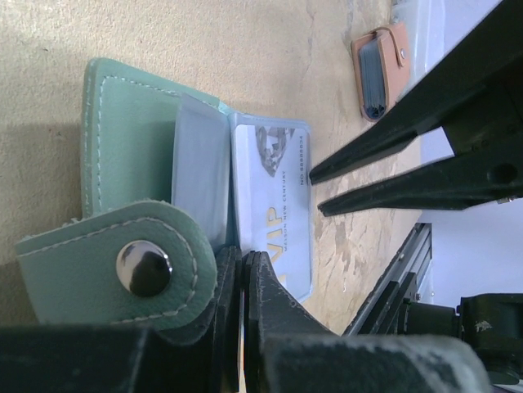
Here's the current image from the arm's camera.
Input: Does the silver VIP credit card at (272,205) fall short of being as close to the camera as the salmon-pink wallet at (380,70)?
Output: No.
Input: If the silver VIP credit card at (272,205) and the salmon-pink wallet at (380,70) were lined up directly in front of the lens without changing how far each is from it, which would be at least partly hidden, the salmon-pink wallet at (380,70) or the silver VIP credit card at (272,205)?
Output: The salmon-pink wallet.
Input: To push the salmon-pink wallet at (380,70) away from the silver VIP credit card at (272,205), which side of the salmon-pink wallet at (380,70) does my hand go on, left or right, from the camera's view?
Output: Left.
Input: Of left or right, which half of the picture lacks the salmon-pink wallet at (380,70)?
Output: Left.
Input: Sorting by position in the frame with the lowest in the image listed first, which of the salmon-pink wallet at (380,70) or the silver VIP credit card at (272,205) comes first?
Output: The silver VIP credit card.
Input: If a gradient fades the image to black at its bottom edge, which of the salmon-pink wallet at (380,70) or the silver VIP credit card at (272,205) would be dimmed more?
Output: The silver VIP credit card.
